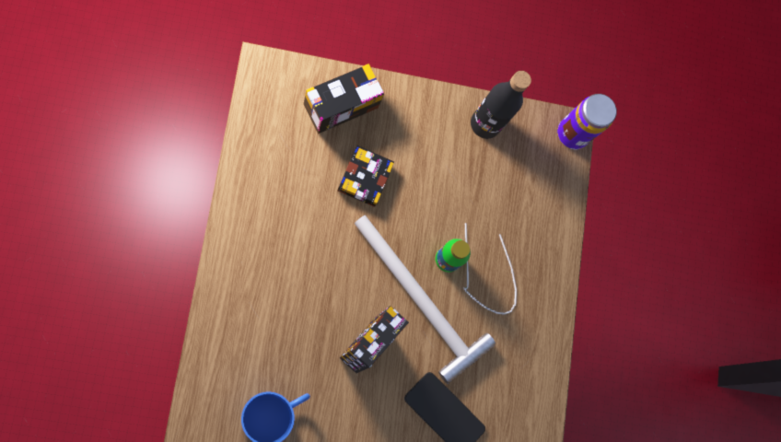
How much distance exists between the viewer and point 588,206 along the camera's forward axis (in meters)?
2.704

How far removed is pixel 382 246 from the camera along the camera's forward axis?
1.634 meters

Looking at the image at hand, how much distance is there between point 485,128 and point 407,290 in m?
0.327

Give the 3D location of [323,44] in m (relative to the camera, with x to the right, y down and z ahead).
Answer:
(-0.192, -0.508, 2.683)

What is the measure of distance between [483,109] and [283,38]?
117.1cm

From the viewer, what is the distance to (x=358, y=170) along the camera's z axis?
1653 millimetres

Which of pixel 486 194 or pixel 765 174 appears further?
pixel 765 174

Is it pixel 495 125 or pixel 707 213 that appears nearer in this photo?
pixel 495 125

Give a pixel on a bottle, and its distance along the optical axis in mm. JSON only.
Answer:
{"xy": [500, 106], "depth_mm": 1587}

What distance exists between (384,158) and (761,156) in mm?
1627

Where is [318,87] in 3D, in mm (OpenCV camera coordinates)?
(-126, -234, 1623)

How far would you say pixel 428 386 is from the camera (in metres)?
1.612

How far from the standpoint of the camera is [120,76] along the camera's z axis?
2.570 meters

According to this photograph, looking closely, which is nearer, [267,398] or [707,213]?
[267,398]

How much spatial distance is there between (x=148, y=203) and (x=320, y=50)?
656mm

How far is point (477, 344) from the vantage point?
63.96 inches

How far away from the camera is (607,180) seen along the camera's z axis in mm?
2732

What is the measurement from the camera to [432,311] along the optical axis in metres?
1.623
